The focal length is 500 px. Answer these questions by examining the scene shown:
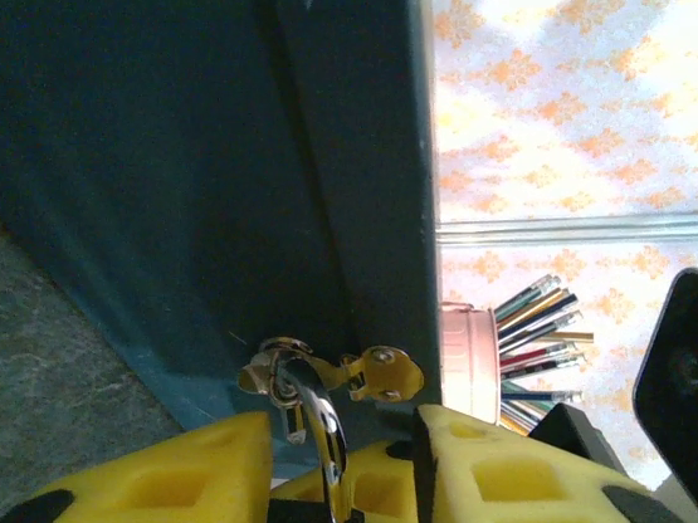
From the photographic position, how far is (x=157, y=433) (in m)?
0.133

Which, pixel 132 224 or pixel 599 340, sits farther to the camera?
pixel 599 340

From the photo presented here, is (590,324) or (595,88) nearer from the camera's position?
(595,88)

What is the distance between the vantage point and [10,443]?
88 mm

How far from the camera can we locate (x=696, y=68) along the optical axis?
1.704ft

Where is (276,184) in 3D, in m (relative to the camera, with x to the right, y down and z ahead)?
(-0.010, -0.011, 0.069)

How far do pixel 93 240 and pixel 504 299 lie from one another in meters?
0.786

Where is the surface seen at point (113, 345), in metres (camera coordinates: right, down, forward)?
(-0.054, 0.019, 0.114)

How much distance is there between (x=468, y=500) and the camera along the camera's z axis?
62 millimetres

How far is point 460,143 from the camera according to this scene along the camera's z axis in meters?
0.653

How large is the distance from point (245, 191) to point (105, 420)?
2.93 inches

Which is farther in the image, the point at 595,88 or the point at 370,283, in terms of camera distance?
the point at 595,88

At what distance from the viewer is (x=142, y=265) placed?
89 mm

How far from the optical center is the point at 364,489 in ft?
0.376

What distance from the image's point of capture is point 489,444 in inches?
2.96

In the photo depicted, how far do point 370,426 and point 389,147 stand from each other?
0.263ft

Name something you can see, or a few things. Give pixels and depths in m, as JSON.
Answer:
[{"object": "brass hasp", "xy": [379, 375], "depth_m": 0.100}, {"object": "padlock", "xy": [330, 464], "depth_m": 0.094}]

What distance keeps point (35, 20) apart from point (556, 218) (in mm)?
847
